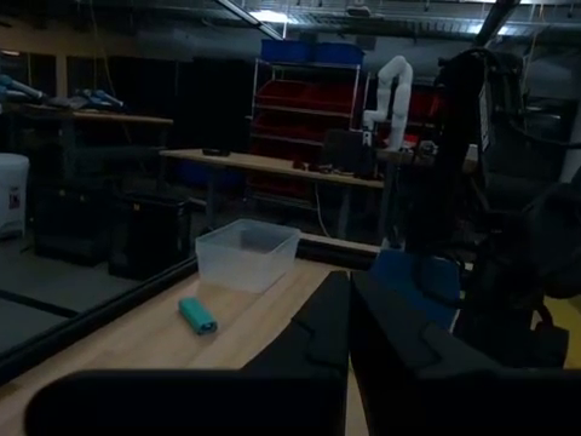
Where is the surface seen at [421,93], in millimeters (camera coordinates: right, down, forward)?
(1189, -1120, 3479)

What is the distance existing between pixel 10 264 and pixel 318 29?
12.915 feet

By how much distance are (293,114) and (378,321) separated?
3893mm

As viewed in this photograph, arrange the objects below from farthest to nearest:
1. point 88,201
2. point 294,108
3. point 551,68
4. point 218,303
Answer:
point 551,68 → point 294,108 → point 88,201 → point 218,303

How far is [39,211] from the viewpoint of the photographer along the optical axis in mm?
2839

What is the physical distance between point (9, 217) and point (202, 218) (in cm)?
144.9

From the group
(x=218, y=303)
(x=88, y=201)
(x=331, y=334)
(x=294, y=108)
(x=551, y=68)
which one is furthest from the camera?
(x=551, y=68)

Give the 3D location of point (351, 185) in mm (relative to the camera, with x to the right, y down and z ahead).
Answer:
(446, -231, 2827)

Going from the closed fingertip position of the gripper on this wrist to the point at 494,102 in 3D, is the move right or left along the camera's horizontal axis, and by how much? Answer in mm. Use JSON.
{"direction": "right", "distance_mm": 215}

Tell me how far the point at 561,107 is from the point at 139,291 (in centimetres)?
538.9

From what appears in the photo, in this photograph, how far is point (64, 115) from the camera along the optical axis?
129.72 inches

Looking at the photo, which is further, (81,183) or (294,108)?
(294,108)

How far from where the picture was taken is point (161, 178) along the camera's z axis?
12.595 ft

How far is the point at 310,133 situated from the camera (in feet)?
12.348

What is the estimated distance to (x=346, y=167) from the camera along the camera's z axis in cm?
299.3

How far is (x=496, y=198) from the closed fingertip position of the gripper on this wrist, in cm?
30.7

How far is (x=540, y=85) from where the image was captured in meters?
4.481

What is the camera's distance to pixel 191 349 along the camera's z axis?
45.1 cm

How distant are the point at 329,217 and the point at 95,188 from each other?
1.781 m

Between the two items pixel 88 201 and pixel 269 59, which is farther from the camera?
pixel 269 59

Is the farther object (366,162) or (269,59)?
(269,59)

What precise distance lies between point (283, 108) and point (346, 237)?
1.479 meters

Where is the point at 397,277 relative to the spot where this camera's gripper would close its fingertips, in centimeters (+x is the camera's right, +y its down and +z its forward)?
(15.8, 7.8, 51.9)

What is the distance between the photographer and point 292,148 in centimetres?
378.0

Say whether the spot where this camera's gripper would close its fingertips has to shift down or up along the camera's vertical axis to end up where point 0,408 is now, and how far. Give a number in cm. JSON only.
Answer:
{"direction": "down", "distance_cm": 14.2}

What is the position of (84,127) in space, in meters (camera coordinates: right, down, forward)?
(-1.782, -0.780, 3.485)

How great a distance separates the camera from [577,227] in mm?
273
